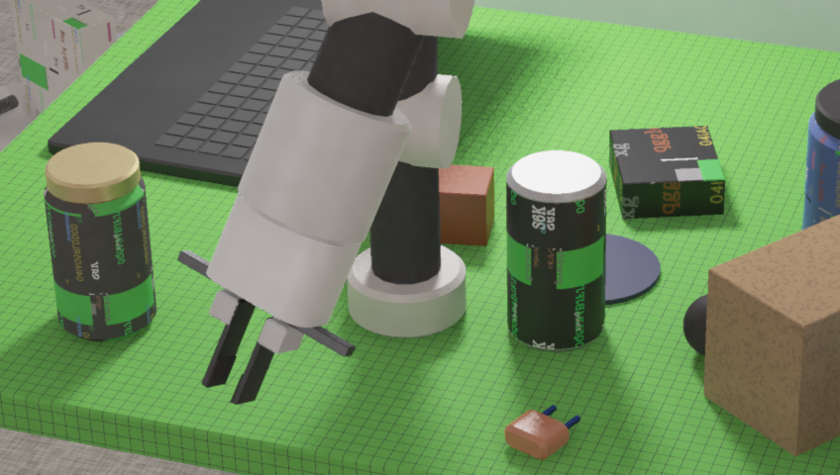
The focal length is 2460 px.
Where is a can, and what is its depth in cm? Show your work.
Position in the image: (556, 250)
Endpoints: (556, 150), (556, 351)
Size in the image = 351 − 150 = 201 px
Actual size ≈ 13.4 cm
Distance from the camera = focal length × actual size / size in the image = 2460 × 13.4 / 201 = 164.0 cm
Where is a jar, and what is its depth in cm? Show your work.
Position in the image: (99, 241)
Endpoints: (89, 142), (109, 340)
Size in the image = √((109 − 89)² + (340 − 142)²) = 199 px
Actual size ≈ 13.5 cm
Distance from the camera = focal length × actual size / size in the image = 2460 × 13.5 / 199 = 166.9 cm
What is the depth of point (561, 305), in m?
1.62
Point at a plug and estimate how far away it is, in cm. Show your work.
Position in the image: (538, 432)
Endpoints: (516, 418), (567, 441)
Size in the image = √((567 − 516)² + (441 − 418)²) = 56 px
Actual size ≈ 3.5 cm
Distance from the camera = focal length × actual size / size in the image = 2460 × 3.5 / 56 = 153.8 cm
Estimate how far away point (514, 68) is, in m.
2.02
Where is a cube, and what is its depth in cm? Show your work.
Position in the image: (467, 204)
Endpoints: (467, 165), (467, 244)
Size in the image = 244 − 165 = 79 px
Actual size ≈ 5.8 cm
Distance from the camera = focal length × actual size / size in the image = 2460 × 5.8 / 79 = 180.6 cm
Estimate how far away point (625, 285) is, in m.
1.71
